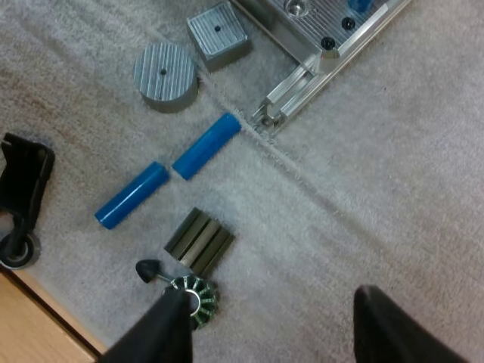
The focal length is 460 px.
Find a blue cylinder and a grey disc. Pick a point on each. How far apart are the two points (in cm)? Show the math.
Blue cylinder: pixel (155, 175), depth ≈ 36.7 cm
Grey disc: pixel (163, 71), depth ≈ 36.9 cm
Offset across the image ≈ 8.4 cm
Depth offset = 36.9 - 36.7 = 0.2 cm
Total distance = √(offset across the image² + depth offset²) = √(8.4² + 0.2²) = 8.4 cm
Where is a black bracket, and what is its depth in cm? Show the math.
Pixel: (29, 159)
Opposite edges: (24, 266), (27, 140)
Size in the image = √((27 - 24)² + (266 - 140)²) = 126 px
Physical size ≈ 10.0 cm
Depth = focal length × physical size / size in the image = 460 × 10.0 / 126 = 36.5 cm
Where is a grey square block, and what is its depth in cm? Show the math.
Pixel: (219, 37)
Opposite edges: (197, 47), (241, 25)
Size in the image = √((241 - 197)² + (47 - 25)²) = 49 px
Physical size ≈ 4.0 cm
Depth = focal length × physical size / size in the image = 460 × 4.0 / 49 = 37.6 cm
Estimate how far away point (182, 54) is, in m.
0.369
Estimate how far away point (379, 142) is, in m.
0.390
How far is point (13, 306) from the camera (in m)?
0.363
